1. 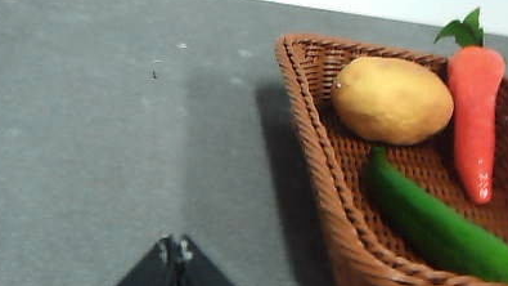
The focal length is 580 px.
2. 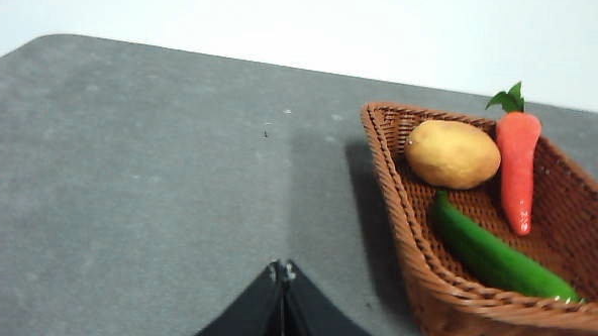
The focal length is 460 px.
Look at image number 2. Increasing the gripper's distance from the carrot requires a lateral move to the left.
